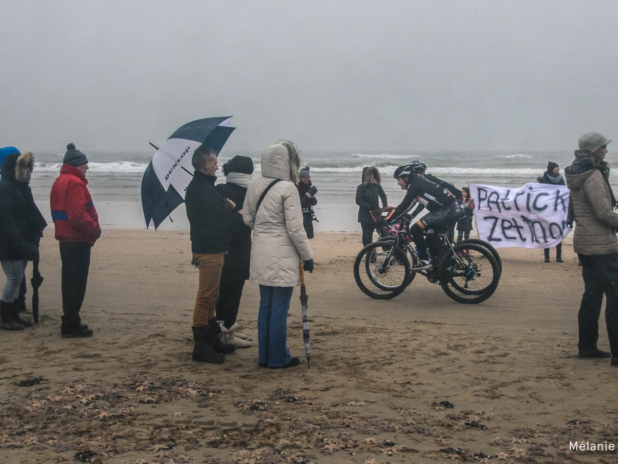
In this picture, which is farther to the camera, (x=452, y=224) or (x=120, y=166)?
(x=120, y=166)

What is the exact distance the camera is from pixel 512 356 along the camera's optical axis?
5.14 m

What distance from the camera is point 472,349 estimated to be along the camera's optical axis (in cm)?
540

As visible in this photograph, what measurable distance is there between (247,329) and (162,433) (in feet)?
9.11

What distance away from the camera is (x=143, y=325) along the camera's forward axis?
6.50 metres

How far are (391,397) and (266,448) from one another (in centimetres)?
113

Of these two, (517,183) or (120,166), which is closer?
(517,183)

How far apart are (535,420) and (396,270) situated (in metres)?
4.35

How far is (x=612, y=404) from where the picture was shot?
12.9ft

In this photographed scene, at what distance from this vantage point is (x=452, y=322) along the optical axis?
6.62m

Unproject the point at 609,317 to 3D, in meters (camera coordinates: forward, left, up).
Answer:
(4.74, -2.42, -0.69)

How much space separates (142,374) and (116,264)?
6574mm

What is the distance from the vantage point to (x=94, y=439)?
3.54 meters

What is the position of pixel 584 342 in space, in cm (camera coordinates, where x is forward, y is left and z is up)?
(500, -233, -93)

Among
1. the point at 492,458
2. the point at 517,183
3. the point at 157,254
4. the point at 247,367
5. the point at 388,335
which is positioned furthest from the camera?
the point at 517,183

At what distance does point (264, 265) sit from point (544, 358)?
8.22 feet

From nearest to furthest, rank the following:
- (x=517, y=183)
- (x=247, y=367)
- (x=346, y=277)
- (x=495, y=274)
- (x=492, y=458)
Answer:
(x=492, y=458) < (x=247, y=367) < (x=495, y=274) < (x=346, y=277) < (x=517, y=183)

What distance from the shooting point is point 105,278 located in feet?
31.3

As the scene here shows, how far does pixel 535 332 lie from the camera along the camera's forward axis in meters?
6.02

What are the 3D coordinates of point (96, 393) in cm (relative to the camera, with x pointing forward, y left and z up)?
(428, 147, -112)

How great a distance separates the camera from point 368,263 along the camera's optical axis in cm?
812

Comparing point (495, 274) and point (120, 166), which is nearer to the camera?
point (495, 274)

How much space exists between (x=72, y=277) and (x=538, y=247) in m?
7.75
